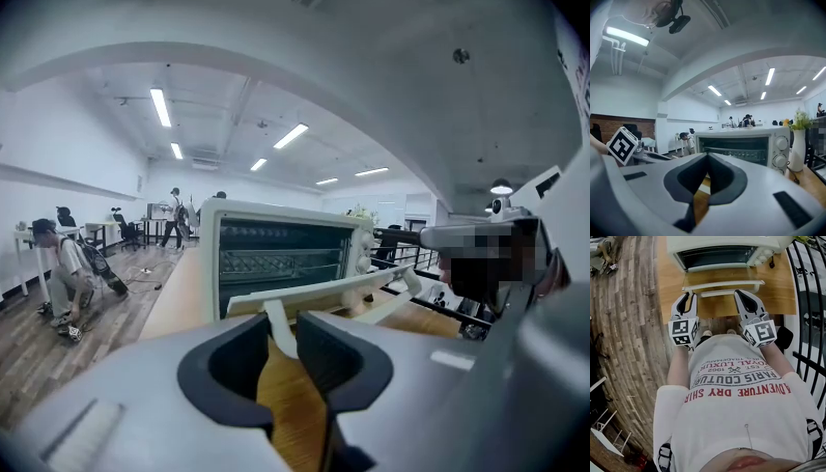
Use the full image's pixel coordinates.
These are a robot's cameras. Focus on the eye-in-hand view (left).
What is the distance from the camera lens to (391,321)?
15.48 inches

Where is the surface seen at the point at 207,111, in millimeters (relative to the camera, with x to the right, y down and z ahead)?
(-1984, -2932, 2778)

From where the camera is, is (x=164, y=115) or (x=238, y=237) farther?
(x=164, y=115)

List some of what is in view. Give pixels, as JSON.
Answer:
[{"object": "handle", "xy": [274, 328]}]

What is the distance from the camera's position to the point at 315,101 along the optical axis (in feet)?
3.87

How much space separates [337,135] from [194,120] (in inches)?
151.63

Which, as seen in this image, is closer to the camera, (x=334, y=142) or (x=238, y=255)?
(x=238, y=255)

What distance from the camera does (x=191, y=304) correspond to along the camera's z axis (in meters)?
0.37

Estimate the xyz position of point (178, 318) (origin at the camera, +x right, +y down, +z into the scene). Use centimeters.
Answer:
(-27.9, 20.1, 29.3)

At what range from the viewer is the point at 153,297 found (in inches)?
56.91

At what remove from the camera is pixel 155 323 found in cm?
25.3

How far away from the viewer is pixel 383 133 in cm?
153.5

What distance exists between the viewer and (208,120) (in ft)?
10.33

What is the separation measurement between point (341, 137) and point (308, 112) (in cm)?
137.3

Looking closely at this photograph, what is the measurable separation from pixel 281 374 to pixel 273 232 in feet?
0.85

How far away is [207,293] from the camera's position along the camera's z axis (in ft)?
0.71

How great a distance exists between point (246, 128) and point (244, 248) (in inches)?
187.45

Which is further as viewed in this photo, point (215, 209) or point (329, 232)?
point (329, 232)
